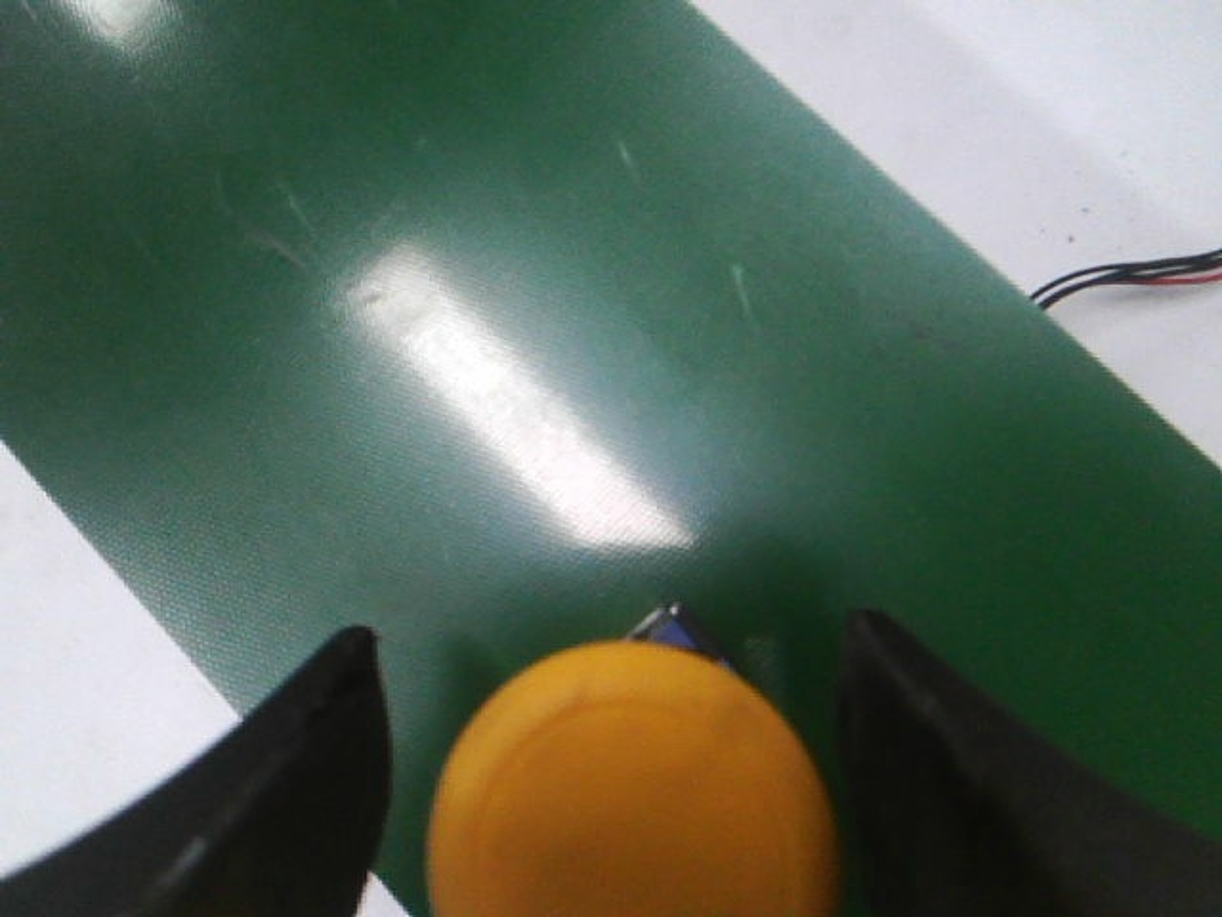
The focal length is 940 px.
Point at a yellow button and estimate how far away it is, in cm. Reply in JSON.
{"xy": [625, 782], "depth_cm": 10.0}
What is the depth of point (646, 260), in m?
0.173
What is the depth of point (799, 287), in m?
0.170
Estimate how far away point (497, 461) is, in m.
0.170
